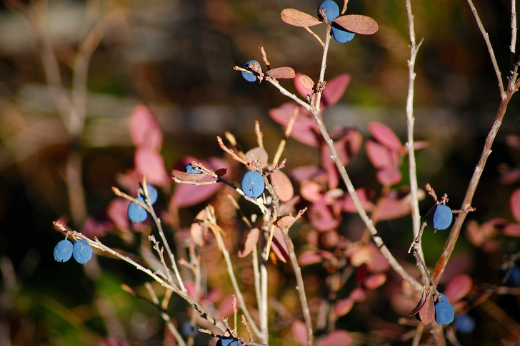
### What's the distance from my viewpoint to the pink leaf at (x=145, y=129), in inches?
Estimated at 10.4 inches.

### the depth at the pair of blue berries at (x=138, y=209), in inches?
The pair of blue berries at (x=138, y=209) sits about 8.5 inches away.

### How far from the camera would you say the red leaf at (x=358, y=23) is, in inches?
About 7.4 inches from the camera.

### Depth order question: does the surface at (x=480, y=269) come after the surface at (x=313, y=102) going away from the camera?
Yes

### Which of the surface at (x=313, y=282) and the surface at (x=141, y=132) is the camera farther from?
Looks like the surface at (x=313, y=282).

